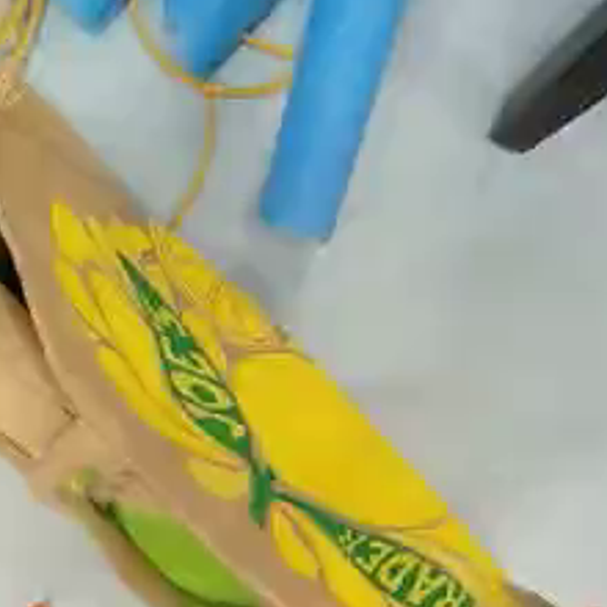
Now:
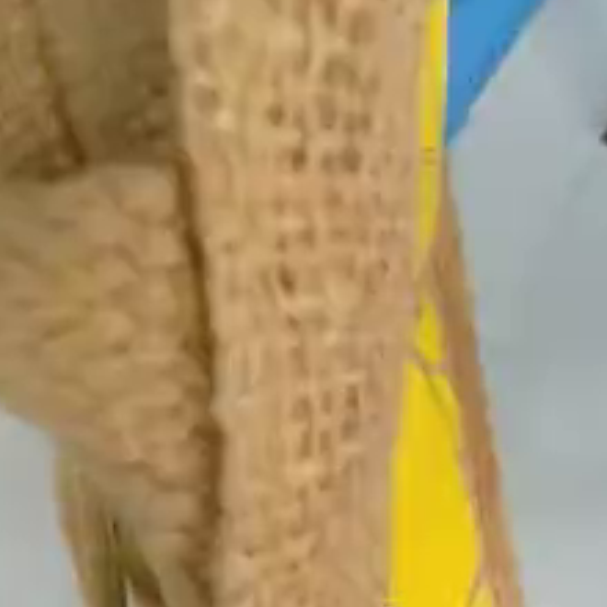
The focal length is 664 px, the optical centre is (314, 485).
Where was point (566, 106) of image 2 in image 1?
[449, 119]
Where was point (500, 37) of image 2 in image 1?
[361, 96]
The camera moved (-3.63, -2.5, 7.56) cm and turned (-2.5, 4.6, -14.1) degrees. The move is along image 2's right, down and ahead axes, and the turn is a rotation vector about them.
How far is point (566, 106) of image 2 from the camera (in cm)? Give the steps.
Match in image 1: (449, 119)
Lens distortion: small
Corrected for the turn = (449, 119) rotated by (2.5, -4.6, 14.1) degrees = (486, 126)
Parallax in x = 486 - 566 = -80 px
Pixels from centre = 486 - 314 = 172 px
Depth = (focal length × move right - pixels from centre × move ahead) / parallax = (664 × (-3.63) - 172 × 7.56) / (-80) = (-2410.32 - 1300.32) / (-80) = -3710.64 / (-80) = 46.4 cm
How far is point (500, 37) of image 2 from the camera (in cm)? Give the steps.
Match in image 1: (361, 96)
Lens distortion: small
Corrected for the turn = (361, 96) rotated by (2.5, -4.6, 14.1) degrees = (407, 77)
Parallax in x = 407 - 500 = -93 px
Pixels from centre = 407 - 314 = 93 px
Depth = (focal length × move right - pixels from centre × move ahead) / parallax = (664 × (-3.63) - 93 × 7.56) / (-93) = (-2410.32 - 703.08) / (-93) = -3113.4 / (-93) = 33.5 cm
